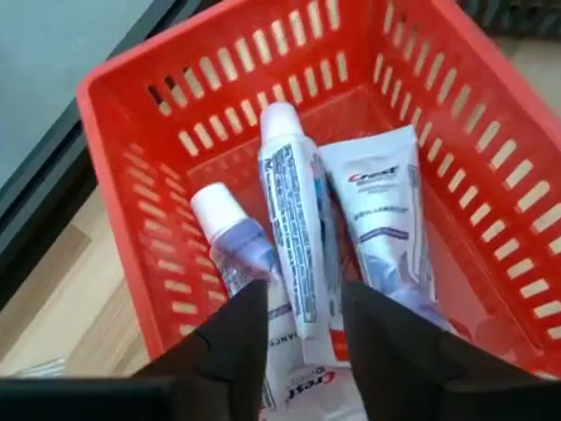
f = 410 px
Query: sideways offset the red basket at (520, 189) vs gripper
Options: left 5.8 centimetres | right 5.8 centimetres
Result: right 5.8 centimetres
Query: what in-plane offset gets the end effector aligned with the white tube at (293, 213) in the wrist cam view
Result: left 0.3 centimetres, up 1.5 centimetres
Query: Vertical offset of the red basket at (520, 189) w.r.t. gripper axis, tool frame.
Options: down 2.8 centimetres | up 2.8 centimetres
Result: up 2.8 centimetres
Query: how far ahead of the gripper tips is the red basket at (520, 189) along its axis
Result: 1.3 centimetres
Query: if the hand moves 5 centimetres straight ahead, does it still fall short of the white tube at (293, 213)
Options: No | Yes
Result: No
